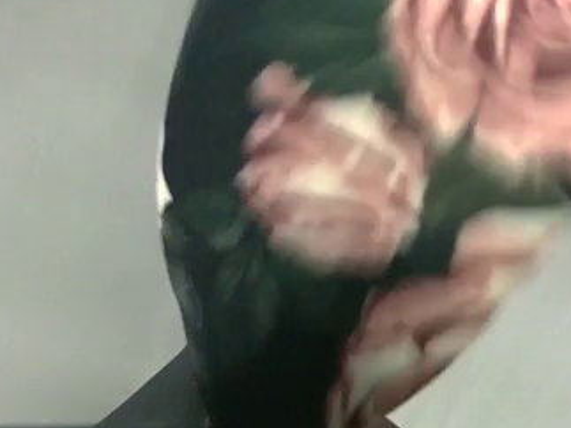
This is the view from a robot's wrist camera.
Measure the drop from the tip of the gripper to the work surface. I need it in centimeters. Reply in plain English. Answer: I'd estimate 10.3 centimeters.
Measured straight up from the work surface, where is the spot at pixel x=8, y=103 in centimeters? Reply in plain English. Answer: It's 0.0 centimeters up.
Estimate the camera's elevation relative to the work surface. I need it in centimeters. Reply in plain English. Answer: It's 24.3 centimeters up.
